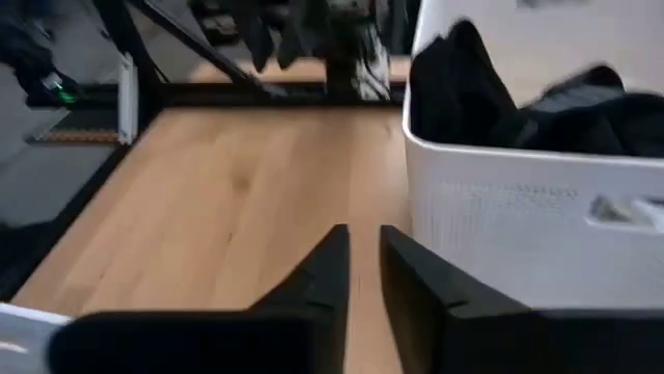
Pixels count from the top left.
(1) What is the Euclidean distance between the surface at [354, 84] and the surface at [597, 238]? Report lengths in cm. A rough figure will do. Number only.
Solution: 47
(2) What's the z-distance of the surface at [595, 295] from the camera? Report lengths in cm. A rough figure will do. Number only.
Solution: 25
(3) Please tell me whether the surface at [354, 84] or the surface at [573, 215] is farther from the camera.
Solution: surface at [354, 84]
